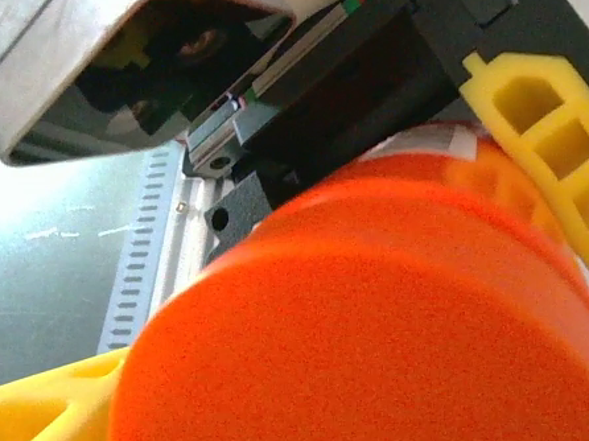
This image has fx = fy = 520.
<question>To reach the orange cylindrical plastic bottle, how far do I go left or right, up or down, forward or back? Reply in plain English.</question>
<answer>About 0.4 centimeters right, 3.3 centimeters up and 2.6 centimeters back.</answer>
